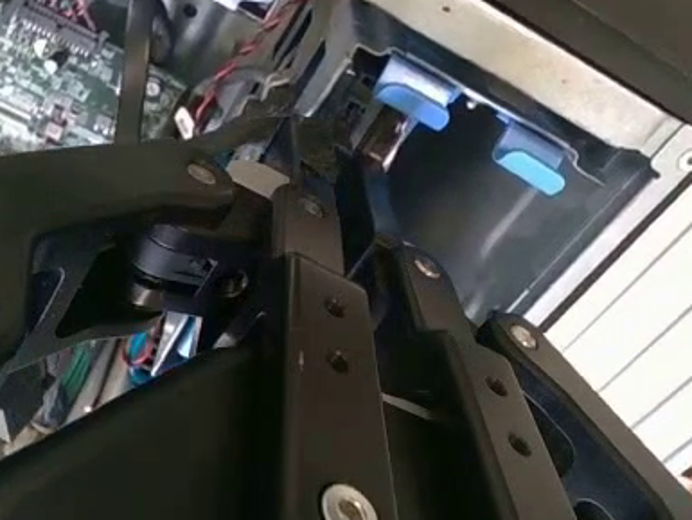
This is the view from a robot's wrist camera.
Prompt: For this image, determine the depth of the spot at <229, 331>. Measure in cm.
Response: 10.7 centimetres

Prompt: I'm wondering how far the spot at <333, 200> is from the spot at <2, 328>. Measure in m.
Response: 0.071 metres

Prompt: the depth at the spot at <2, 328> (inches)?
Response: 2.7 inches

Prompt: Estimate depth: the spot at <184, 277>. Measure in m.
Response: 0.107 metres

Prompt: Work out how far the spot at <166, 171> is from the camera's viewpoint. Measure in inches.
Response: 4.1 inches

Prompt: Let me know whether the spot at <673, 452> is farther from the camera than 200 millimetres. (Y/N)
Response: Y

